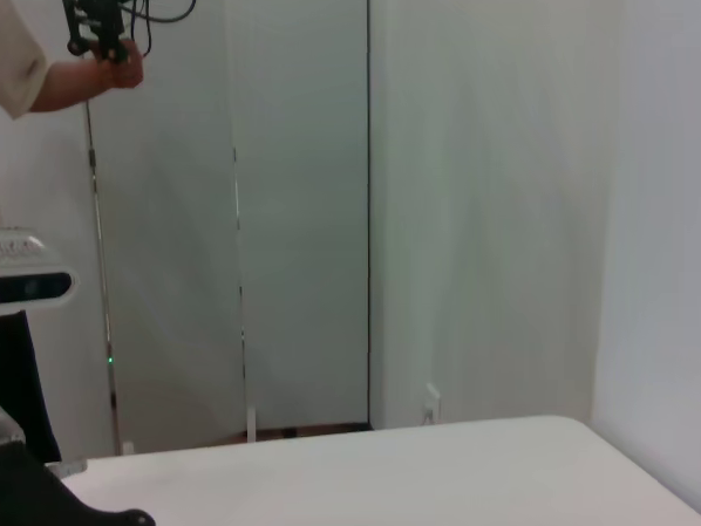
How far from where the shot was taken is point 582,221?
783 mm

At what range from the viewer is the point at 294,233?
1.723m

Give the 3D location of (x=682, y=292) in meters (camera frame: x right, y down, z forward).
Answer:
(0.281, 0.025, 0.599)

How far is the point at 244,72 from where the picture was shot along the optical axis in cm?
162.3

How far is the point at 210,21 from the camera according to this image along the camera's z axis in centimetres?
159.0

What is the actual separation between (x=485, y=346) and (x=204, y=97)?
0.928m

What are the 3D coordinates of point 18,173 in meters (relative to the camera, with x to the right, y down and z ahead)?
(-0.648, -0.174, 1.414)

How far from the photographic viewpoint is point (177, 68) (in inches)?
63.19

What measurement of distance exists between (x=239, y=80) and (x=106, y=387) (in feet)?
2.655

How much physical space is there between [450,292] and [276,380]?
760mm

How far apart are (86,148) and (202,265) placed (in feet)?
1.209

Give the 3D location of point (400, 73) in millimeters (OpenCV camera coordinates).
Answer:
(98, -375, 1402)

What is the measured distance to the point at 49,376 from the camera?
1.541m

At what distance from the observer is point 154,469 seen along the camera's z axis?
637mm

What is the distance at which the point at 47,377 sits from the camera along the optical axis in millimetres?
1537

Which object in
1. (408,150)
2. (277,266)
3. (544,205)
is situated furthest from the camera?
(277,266)

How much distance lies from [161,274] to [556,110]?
114.4 centimetres

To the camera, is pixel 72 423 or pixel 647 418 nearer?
pixel 647 418

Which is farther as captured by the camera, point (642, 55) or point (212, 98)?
point (212, 98)

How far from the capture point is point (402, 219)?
1.435 metres

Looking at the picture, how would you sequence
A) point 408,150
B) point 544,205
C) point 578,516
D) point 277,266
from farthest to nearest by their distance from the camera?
point 277,266 > point 408,150 > point 544,205 > point 578,516

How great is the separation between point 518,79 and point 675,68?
325 millimetres

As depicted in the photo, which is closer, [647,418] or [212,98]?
[647,418]
